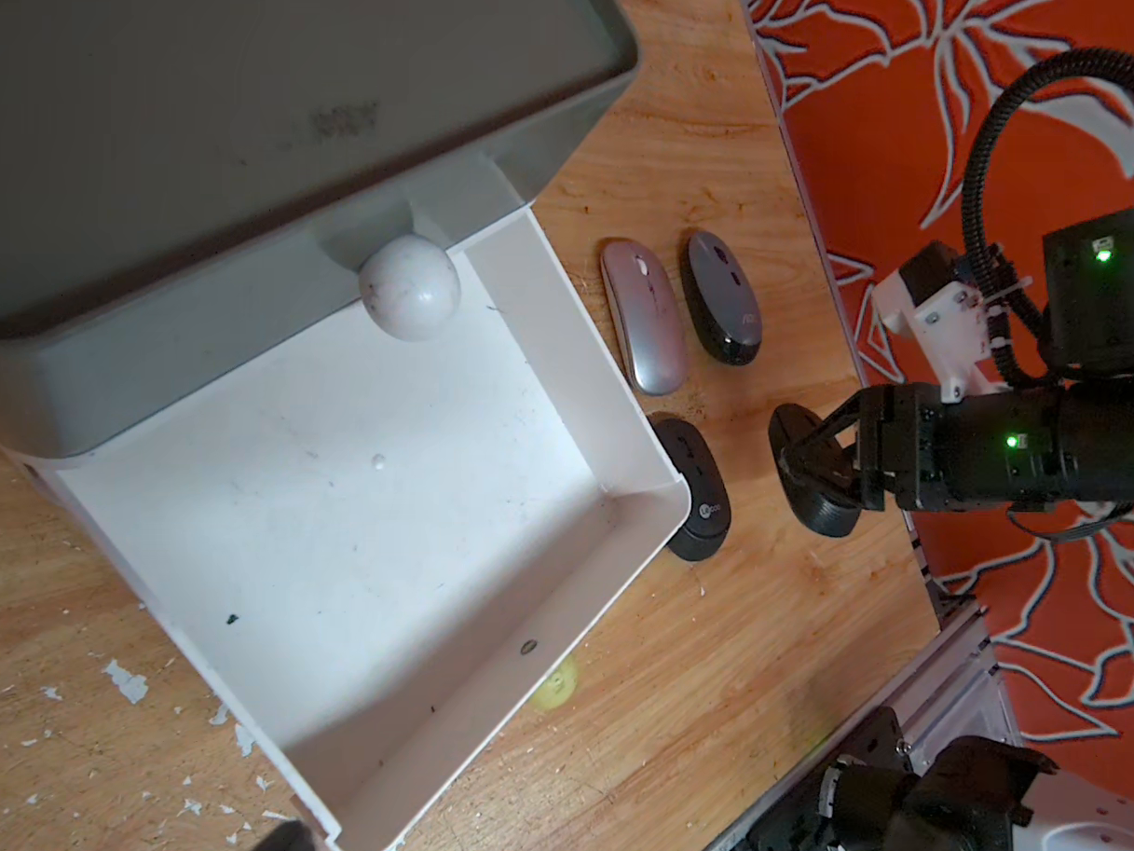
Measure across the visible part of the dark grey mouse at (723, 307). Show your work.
Real size ≈ 10.9 cm
Edge pixels: (695, 231), (744, 364)
Size in pixels = √((744 - 695)² + (364 - 231)²) = 142 px
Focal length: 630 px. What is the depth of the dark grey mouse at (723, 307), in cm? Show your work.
Distance = focal length × real size / size in pixels = 630 × 10.9 / 142 = 48.4 cm
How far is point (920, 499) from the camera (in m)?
0.366
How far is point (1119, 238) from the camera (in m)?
0.254
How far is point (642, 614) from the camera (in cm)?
43.8
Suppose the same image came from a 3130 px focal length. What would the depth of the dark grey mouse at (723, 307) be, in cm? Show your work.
Distance = focal length × real size / size in pixels = 3130 × 10.9 / 142 = 240.3 cm
